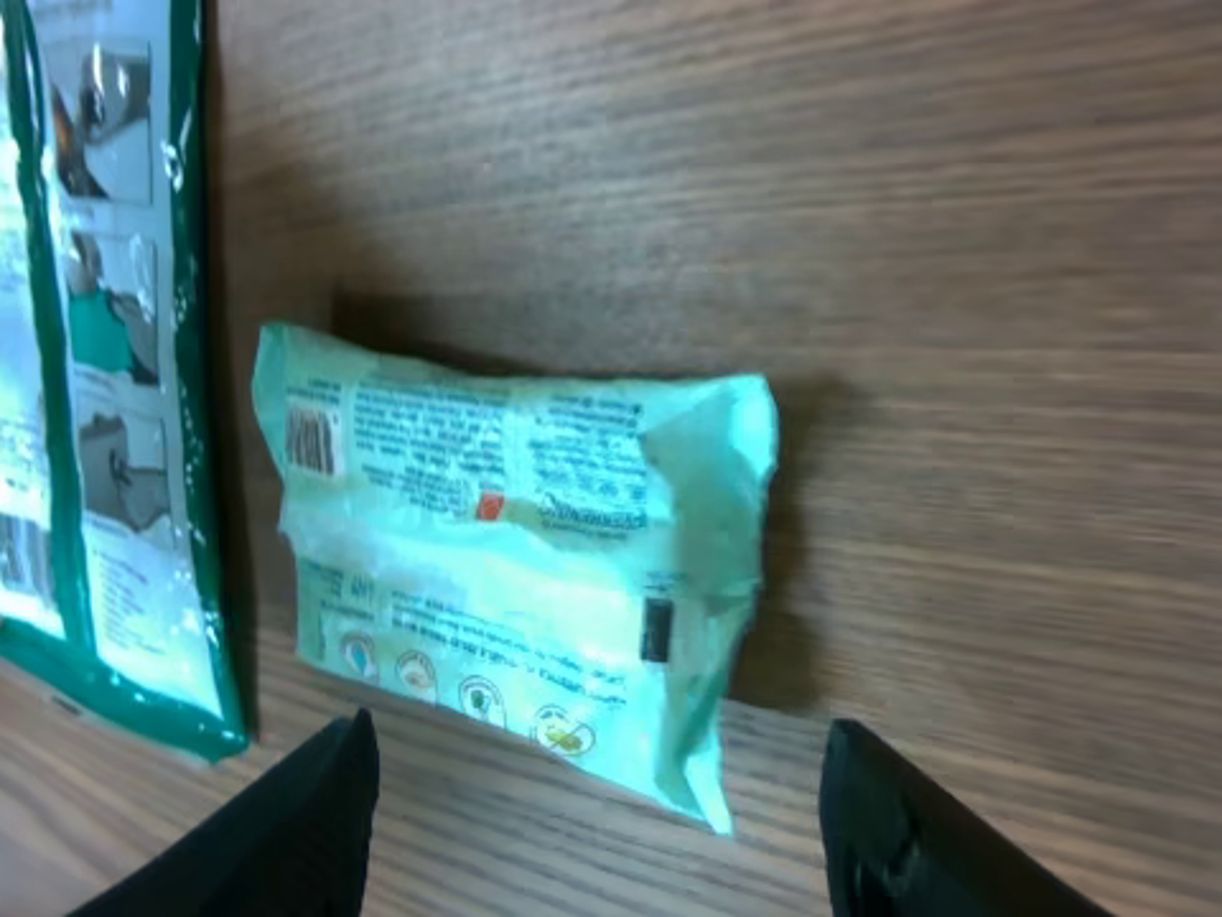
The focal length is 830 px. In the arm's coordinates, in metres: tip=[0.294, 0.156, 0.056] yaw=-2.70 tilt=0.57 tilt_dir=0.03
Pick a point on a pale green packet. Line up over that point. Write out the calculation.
Pale green packet: at (523, 520)
Where the gripper would land: (770, 597)
Offset right in the picture ≈ -0.040 m
Offset up in the picture ≈ 0.011 m
Picture right, in the arm's axes = (cos(yaw), sin(yaw)) = (cos(-2.70), sin(-2.70)) = (-0.904, -0.427)
Picture up, in the arm's axes = (-sin(yaw), cos(yaw)) = (0.427, -0.904)
Move = offset right × picture right + offset up × picture up = -0.040 × (-0.904, -0.427) + 0.011 × (0.427, -0.904) = (0.041, 0.007) m
New position = tip + move = (0.294, 0.156) + (0.041, 0.007) = (0.335, 0.163) m
Length of the move = √(0.041² + 0.007²) = 0.042 m
Lined up before moving (within 0.02 m)? 0.042 ≥ 0.02, so no
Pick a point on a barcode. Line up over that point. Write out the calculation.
Barcode: at (21, 536)
Where the gripper would land: (770, 597)
Offset right in the picture ≈ -0.270 m
Offset up in the picture ≈ -0.035 m (measured parallel to the ground, though from here the point appears above the landing spot)
Picture right, in the arm's axes = (cos(yaw), sin(yaw)) = (cos(-2.70), sin(-2.70)) = (-0.904, -0.427)
Picture up, in the arm's axes = (-sin(yaw), cos(yaw)) = (0.427, -0.904)
Move = offset right × picture right + offset up × picture up = -0.270 × (-0.904, -0.427) + (-0.035) × (0.427, -0.904) = (0.229, 0.147) m
New position = tip + move = (0.294, 0.156) + (0.229, 0.147) = (0.523, 0.303) m
Length of the move = √(0.229² + 0.147²) = 0.272 m
Lined up before moving (within 0.02 m)? 0.272 ≥ 0.02, so no
